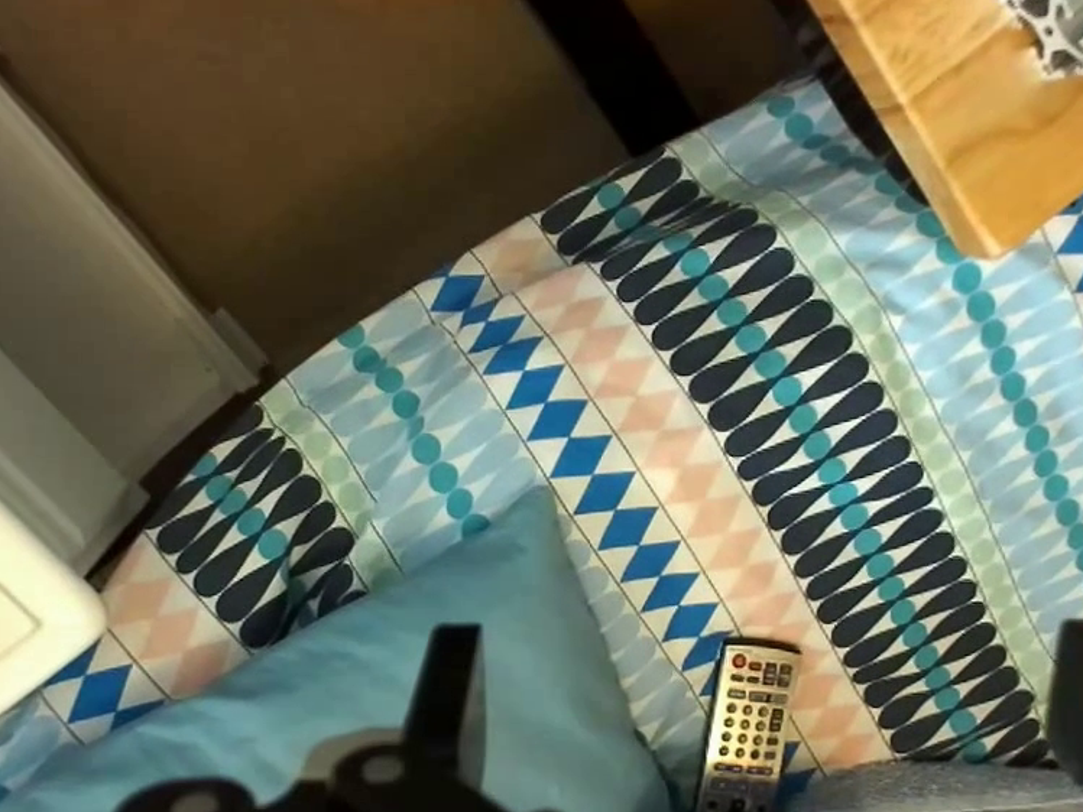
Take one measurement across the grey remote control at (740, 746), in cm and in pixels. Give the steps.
Real span ≈ 5.0 cm
Endpoints: (708, 741), (784, 753)
Span in the image = √((784 - 708)² + (753 - 741)²) = 77 px
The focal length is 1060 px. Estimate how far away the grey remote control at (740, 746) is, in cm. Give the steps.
Distance = focal length · real span / span in the image = 1060 · 5.0 / 77 = 68.8 cm
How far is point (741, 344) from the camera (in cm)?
59.7
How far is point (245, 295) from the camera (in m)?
1.146
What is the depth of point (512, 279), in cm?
65.4
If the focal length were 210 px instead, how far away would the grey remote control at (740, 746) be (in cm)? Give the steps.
Distance = focal length · real span / span in the image = 210 · 5.0 / 77 = 13.6 cm
